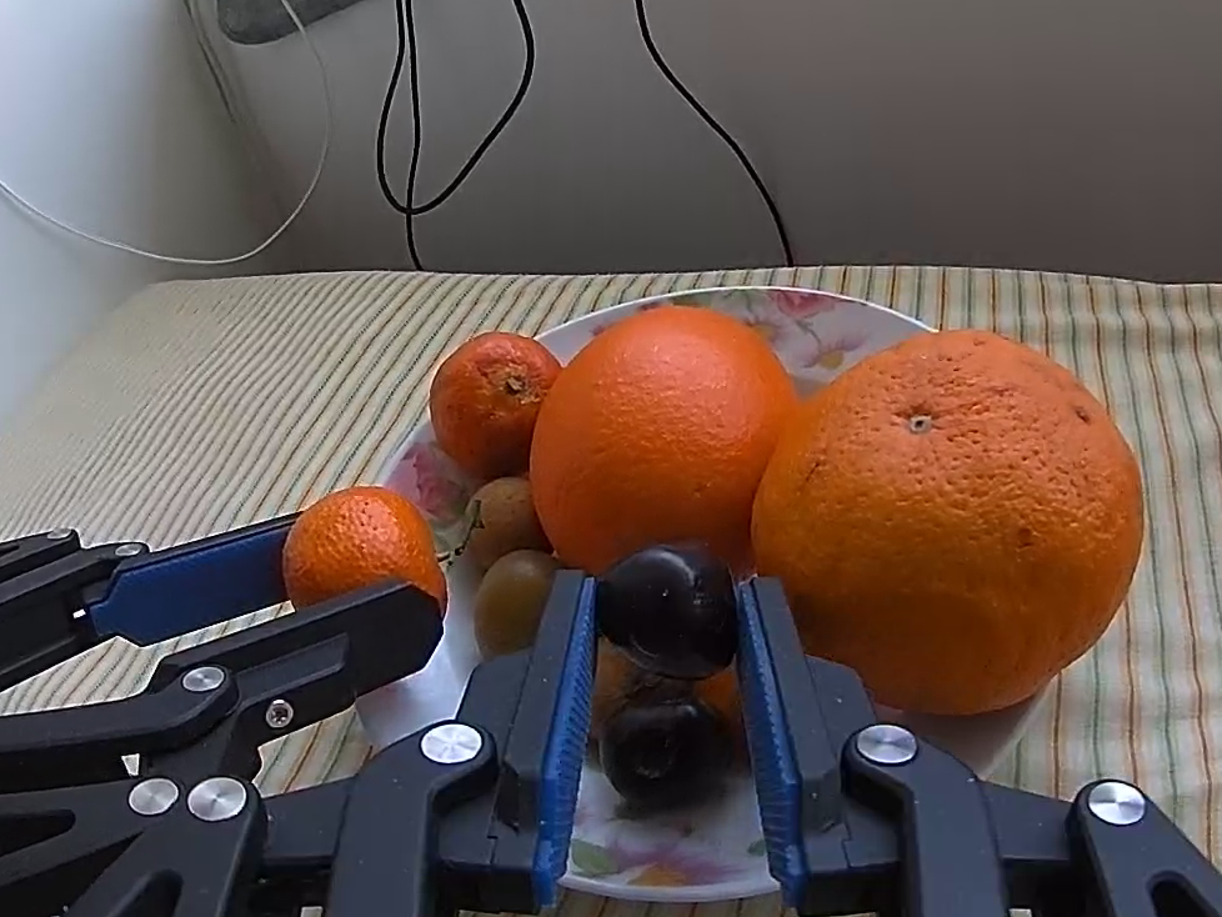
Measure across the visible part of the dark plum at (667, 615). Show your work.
Physical size ≈ 2.1 cm
Edges: (667, 547), (667, 676)
Size in pixels = 676 - 547 = 129 px
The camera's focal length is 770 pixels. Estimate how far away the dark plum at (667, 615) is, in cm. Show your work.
Depth = focal length × physical size / size in pixels = 770 × 2.1 / 129 = 12.5 cm
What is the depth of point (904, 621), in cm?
11.2
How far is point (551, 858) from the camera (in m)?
0.069
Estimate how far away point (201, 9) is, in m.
0.458
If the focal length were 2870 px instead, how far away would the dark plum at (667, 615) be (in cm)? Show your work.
Depth = focal length × physical size / size in pixels = 2870 × 2.1 / 129 = 46.7 cm
